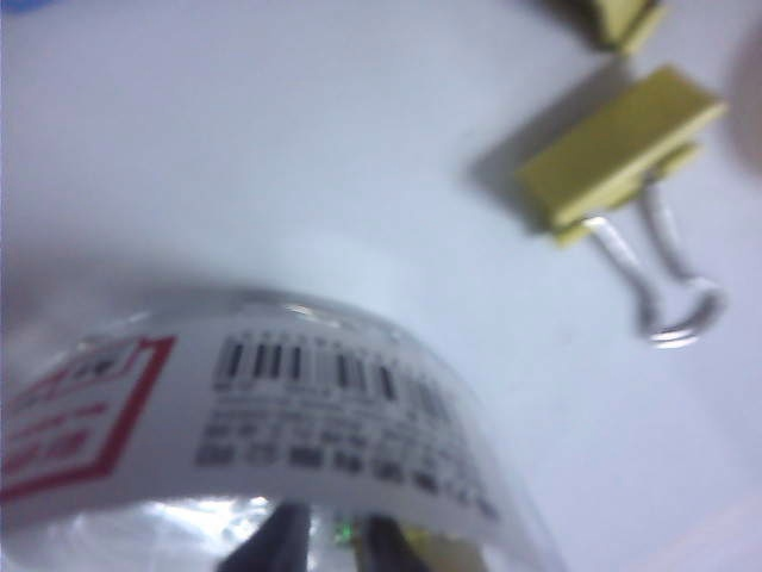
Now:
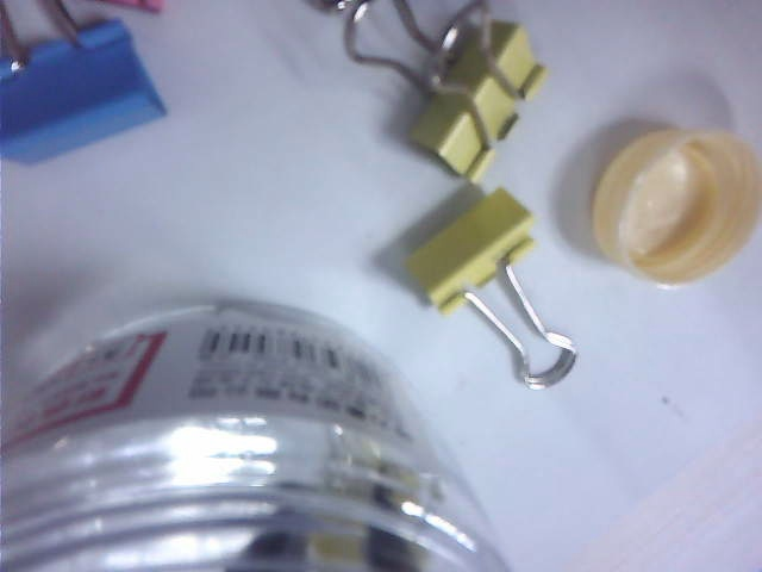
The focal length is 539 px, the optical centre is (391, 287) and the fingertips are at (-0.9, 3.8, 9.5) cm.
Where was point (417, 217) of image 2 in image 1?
[537, 110]
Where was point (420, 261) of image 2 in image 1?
[535, 176]
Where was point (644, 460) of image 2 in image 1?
out of view
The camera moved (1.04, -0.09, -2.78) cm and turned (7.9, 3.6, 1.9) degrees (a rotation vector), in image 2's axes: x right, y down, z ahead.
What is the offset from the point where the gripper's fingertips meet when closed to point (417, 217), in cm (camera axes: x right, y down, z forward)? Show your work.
In image 1: (537, 110)
Lens distortion: small
Without the rotation = (537, 110) rotated by (-7.9, -3.6, -1.9) degrees = (492, 187)
Disparity in x = 492 - 417 = 75 px
Pixels from centre = 492 - 391 = 101 px
Depth = (focal length × move right - pixels from centre × move ahead) / disparity = (539 × 1.04 - 101 × (-2.78)) / 75 = (560.56 - (-280.78)) / 75 = 841.34 / 75 = 11.2 cm
Right of the camera = (x - centre x) × depth / focal length = (417 - 391) × 11.2 / 539 = 0.5 cm
Down from the camera = (y - centre y) × depth / focal length = (217 - 287) × 11.2 / 539 = -1.5 cm
Offset = (right, down, depth) - fingertips = (0.5, -1.5, 11.2) - (-0.9, 3.8, 9.5) = (1.4, -5.3, 1.7) cm
Would closing now pinch that exact spot? no
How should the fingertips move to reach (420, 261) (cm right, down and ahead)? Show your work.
In image 1: (535, 176)
Lens distortion: small
Without the rotation = (535, 176) rotated by (-7.9, -3.6, -1.9) degrees = (494, 249)
Disparity in x = 494 - 420 = 74 px
Pixels from centre = 494 - 391 = 103 px
Depth = (focal length × move right - pixels from centre × move ahead) / disparity = (539 × 1.04 - 103 × (-2.78)) / 74 = (560.56 - (-286.34)) / 74 = 846.9 / 74 = 11.4 cm
Right of the camera = (x - centre x) × depth / focal length = (420 - 391) × 11.4 / 539 = 0.6 cm
Down from the camera = (y - centre y) × depth / focal length = (261 - 287) × 11.4 / 539 = -0.5 cm
Offset = (right, down, depth) - fingertips = (0.6, -0.5, 11.4) - (-0.9, 3.8, 9.5) = (1.5, -4.3, 1.9) cm
Would closing now pinch that exact spot? no
